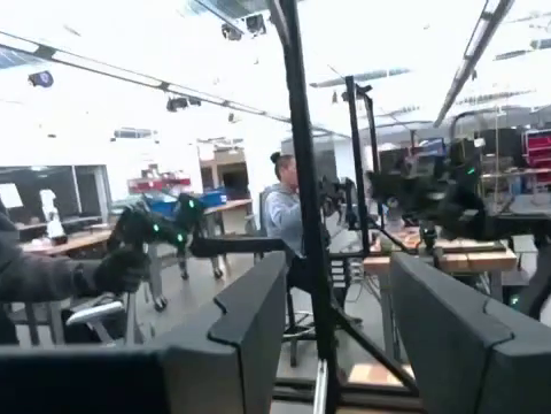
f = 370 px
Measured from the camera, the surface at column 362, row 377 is 36.0 in away.
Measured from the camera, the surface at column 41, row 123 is 179.4 in away.
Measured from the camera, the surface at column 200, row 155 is 217.8 in away.
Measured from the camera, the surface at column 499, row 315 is 2.5 in away.
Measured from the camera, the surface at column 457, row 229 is 25.3 in away.
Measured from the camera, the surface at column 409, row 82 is 193.1 in away.
